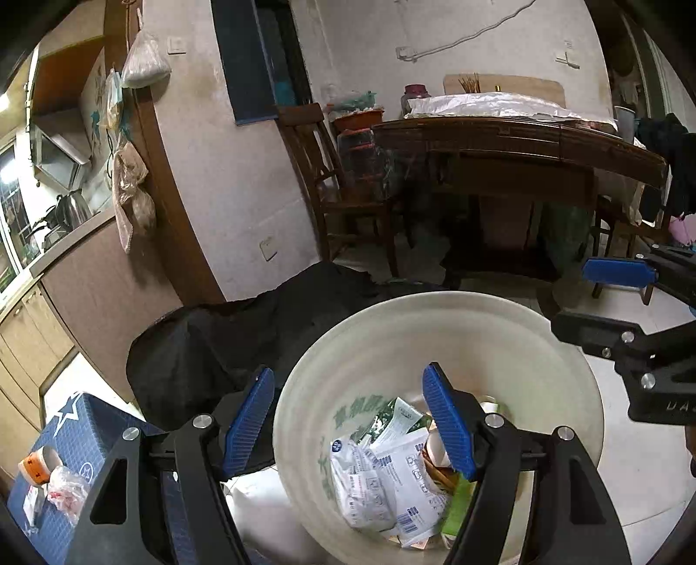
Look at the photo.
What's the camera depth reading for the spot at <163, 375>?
Approx. 61.4 centimeters.
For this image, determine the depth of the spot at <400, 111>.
Approx. 134.6 centimeters.
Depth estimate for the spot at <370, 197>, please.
Approx. 123.1 centimeters.
